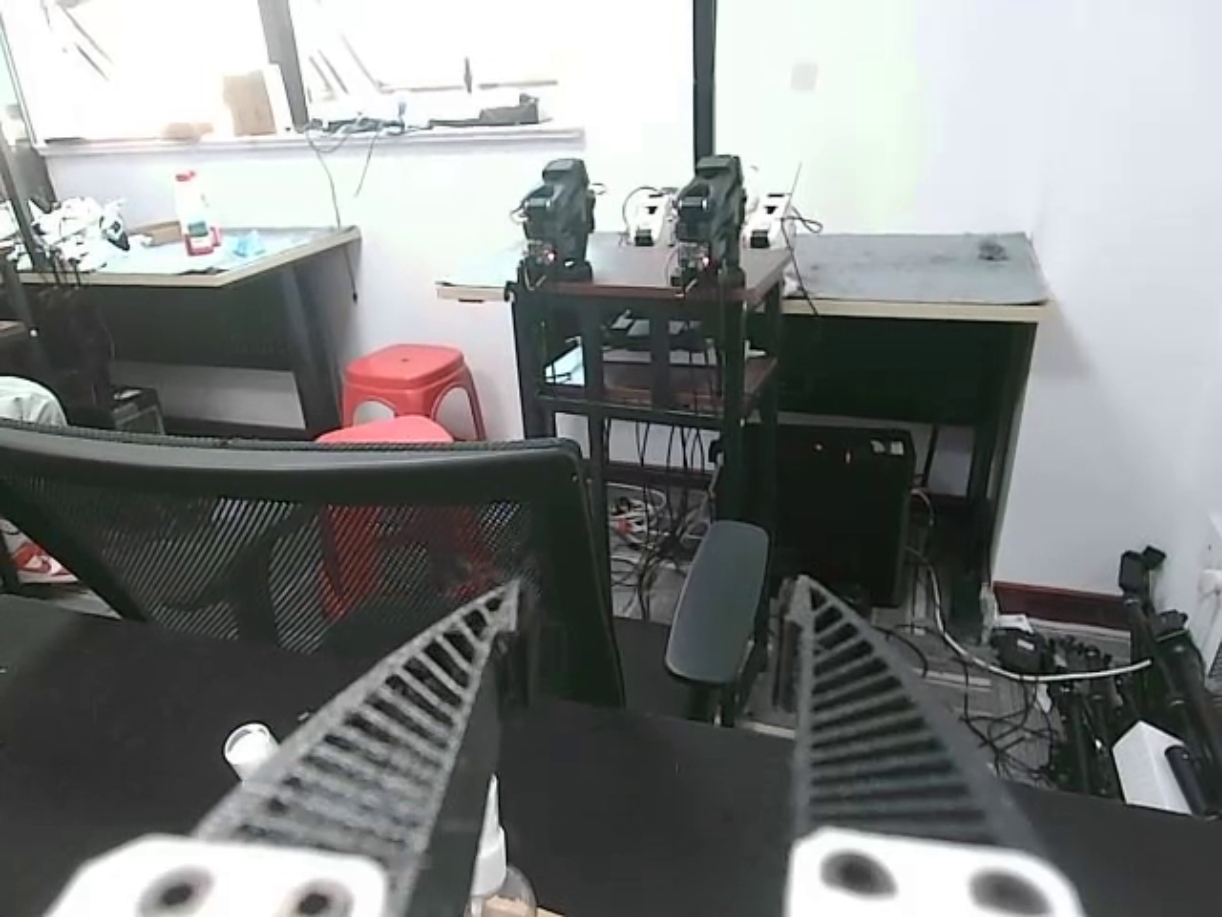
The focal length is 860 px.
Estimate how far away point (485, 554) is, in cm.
50.9
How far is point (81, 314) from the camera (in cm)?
206.8
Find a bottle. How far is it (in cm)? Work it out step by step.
Location: (201, 234)
Endpoints: (185, 171), (205, 252)
Apparent span = √((205 - 185)² + (252 - 171)²) = 83 px
Physical span ≈ 17.5 cm
Depth = focal length · physical span / apparent span = 860 · 17.5 / 83 = 181.3 cm
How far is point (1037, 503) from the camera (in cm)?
167.2
